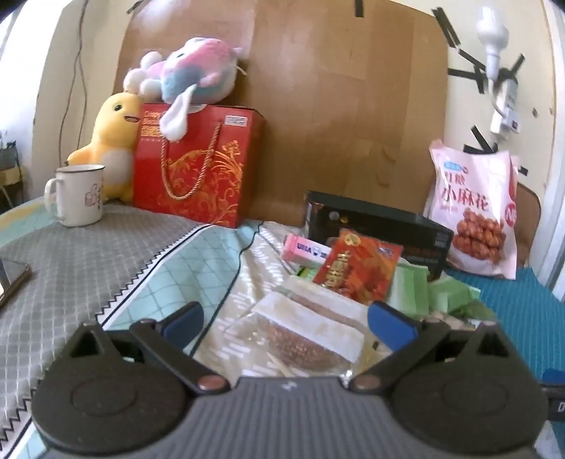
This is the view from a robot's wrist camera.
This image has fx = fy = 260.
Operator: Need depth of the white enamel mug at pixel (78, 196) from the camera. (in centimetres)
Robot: ~28.6 cm
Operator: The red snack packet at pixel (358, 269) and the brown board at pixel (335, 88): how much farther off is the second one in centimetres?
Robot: ~17.6 cm
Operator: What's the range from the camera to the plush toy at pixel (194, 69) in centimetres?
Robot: ~32.3 cm
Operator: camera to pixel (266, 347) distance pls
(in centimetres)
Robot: ~18.1 cm
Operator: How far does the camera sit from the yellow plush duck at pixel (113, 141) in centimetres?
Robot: ~36.2 cm
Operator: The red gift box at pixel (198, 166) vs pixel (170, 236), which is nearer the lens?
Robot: pixel (170, 236)
